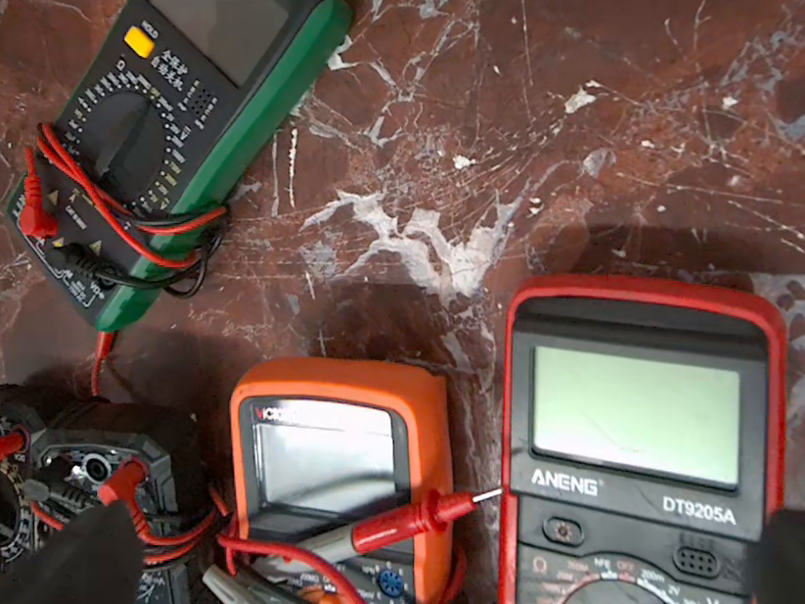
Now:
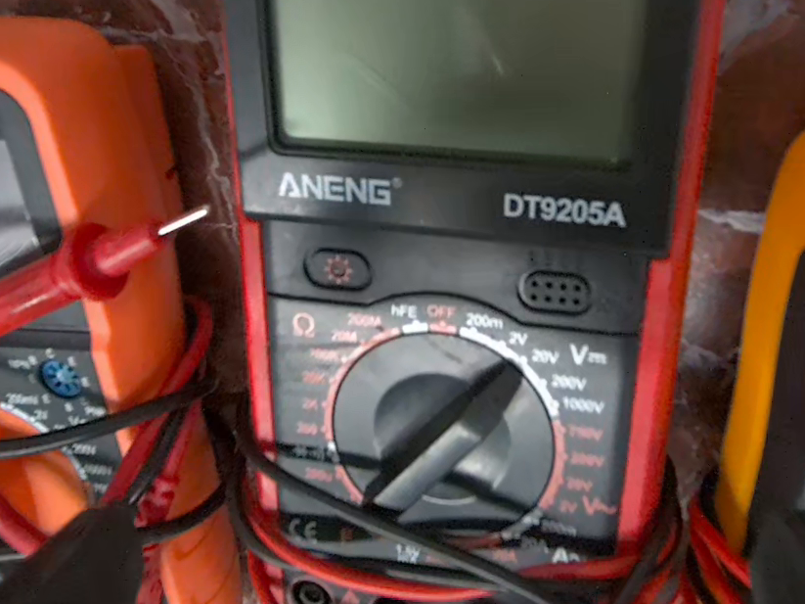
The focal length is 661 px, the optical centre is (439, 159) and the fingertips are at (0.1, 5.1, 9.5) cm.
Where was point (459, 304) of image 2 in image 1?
[636, 562]
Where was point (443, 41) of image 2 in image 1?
[627, 407]
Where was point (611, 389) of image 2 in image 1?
out of view
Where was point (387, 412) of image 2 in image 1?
out of view
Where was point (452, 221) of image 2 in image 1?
[632, 509]
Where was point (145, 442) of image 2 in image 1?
out of view
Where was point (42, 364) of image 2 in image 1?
[381, 571]
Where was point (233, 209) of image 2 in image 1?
[487, 481]
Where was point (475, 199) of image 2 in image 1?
[646, 497]
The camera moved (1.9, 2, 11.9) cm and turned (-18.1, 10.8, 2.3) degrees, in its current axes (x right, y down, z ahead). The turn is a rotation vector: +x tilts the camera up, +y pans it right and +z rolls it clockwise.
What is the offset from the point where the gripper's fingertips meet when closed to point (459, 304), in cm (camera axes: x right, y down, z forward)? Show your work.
Same point in image 1: (636, 562)
Lens distortion: small
Without the rotation = (636, 562) rotated by (18.1, -10.8, -2.3) degrees = (500, 301)
Shift in x = 500 - 459 = 41 px
Pixels from centre = 500 - 439 = 61 px
Depth = (focal length * move right - pixels from centre * move ahead) / shift = (661 * 1.9 - 61 * 11.9) / 41 = (1255.9 - 725.9) / 41 = 530 / 41 = 12.9 cm
Right of the camera: about 0.4 cm
Down from the camera: about 2.7 cm
Offset = (right, down, depth) - fingertips = (0.4, 2.7, 12.9) - (0.1, 5.1, 9.5) = (0.3, -2.4, 3.4) cm
Would the fingertips close on that exact spot? no
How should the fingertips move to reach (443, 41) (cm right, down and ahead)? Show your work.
Same point in image 1: (627, 407)
Lens distortion: small, but non-square pixels can throw off triangulation
Depth by eye: about 10.9 cm
Right of the camera = (x - centre x) * depth / focal length = (443 - 439) * 10.9 / 661 = 0.1 cm
Down from the camera = (y - centre y) * depth / focal length = (41 - 159) * 10.9 / 661 = -1.9 cm
Offset = (right, down, depth) - fingertips = (0.1, -1.9, 10.9) - (0.1, 5.1, 9.5) = (0.0, -7.0, 1.4) cm
Would the fingertips close on that exact spot? no
